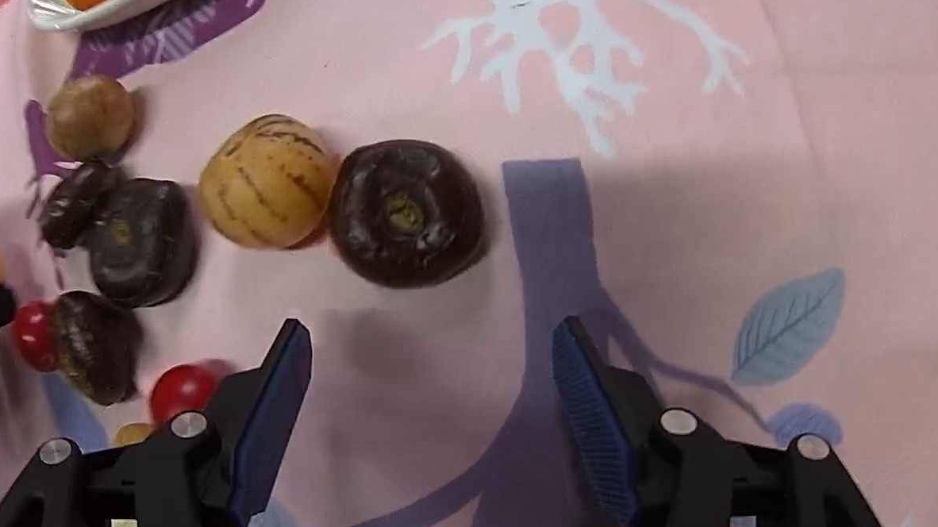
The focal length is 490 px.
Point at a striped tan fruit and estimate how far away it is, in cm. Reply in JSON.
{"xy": [267, 182], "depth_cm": 12.5}
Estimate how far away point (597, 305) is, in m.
0.129
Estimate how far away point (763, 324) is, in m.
0.115
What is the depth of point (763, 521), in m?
0.059
